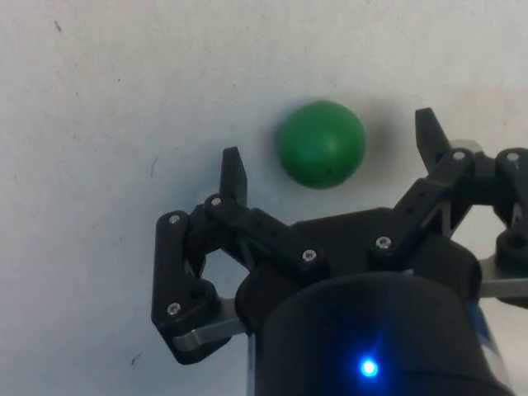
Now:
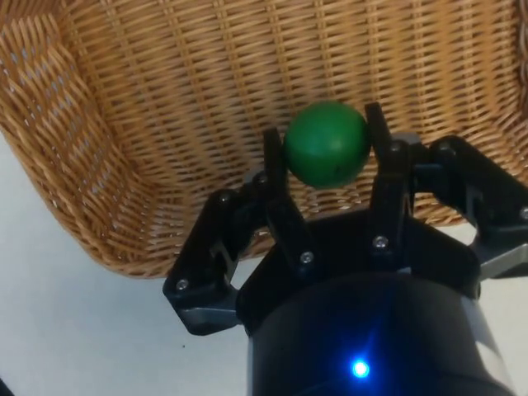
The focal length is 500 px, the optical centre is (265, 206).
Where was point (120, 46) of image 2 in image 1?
out of view
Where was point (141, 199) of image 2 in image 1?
out of view
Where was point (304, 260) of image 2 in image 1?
moved
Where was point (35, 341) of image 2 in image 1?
out of view
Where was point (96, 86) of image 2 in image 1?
out of view
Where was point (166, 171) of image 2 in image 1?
out of view
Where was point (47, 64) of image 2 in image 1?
out of view
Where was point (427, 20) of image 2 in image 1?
out of view
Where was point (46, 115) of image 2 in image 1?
out of view
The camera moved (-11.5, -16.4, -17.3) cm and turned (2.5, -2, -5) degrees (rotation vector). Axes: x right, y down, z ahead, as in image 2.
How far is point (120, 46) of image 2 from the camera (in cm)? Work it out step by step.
Same point in image 1: out of view, so can't triangulate
Depth ≈ 27.9 cm
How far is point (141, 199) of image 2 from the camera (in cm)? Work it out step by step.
Same point in image 1: out of view, so can't triangulate
Depth ≈ 32.2 cm
